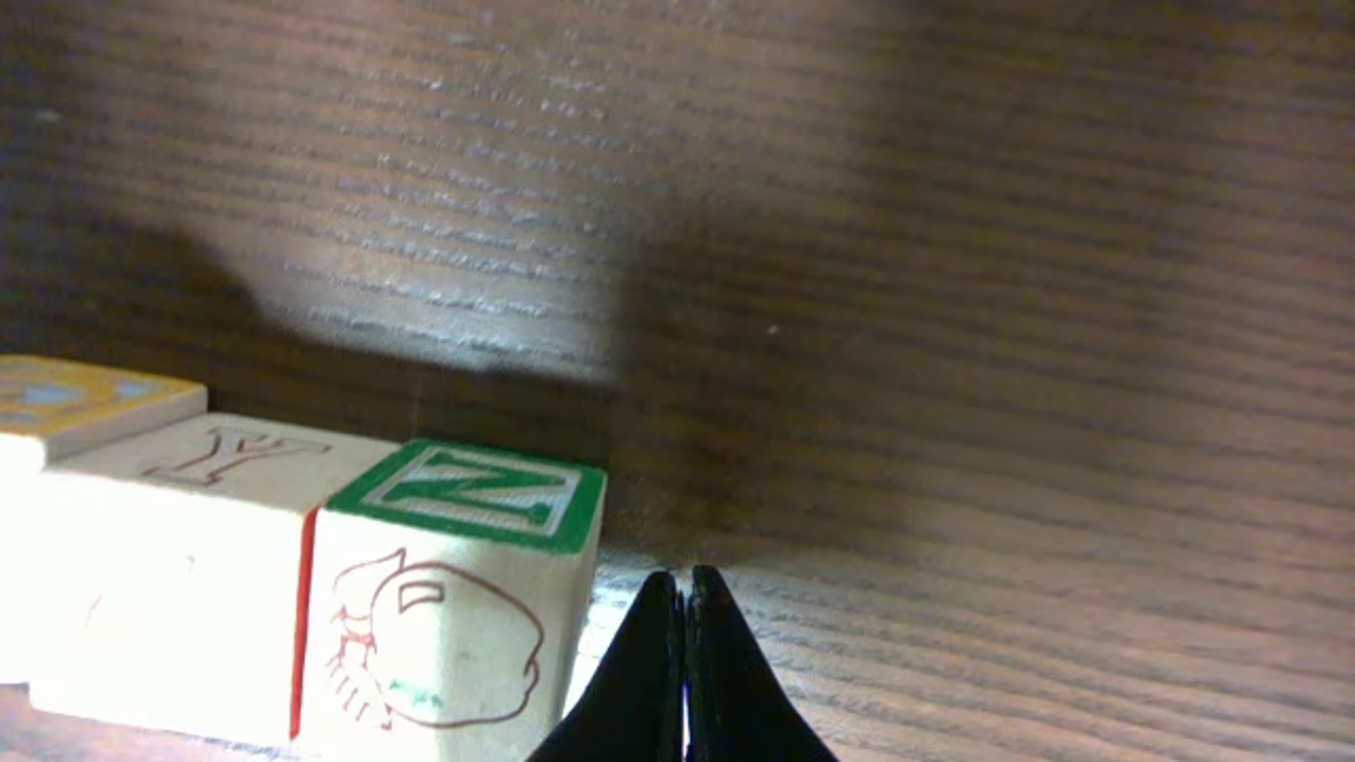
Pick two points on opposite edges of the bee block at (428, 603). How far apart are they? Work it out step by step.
Actual size ~ 3.0 cm
Edge pixels: (312, 586), (580, 625)
Size in the image = sqrt((580 - 312)**2 + (625 - 586)**2) = 271 px
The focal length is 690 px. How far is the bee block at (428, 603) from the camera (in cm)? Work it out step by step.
Distance = focal length * actual size / size in the image = 690 * 3.0 / 271 = 7.6 cm
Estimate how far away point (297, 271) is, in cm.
9.9
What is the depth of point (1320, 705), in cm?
10.6
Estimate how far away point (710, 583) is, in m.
0.088
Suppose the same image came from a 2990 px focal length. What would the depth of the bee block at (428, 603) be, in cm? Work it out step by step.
Distance = focal length * actual size / size in the image = 2990 * 3.0 / 271 = 33.1 cm
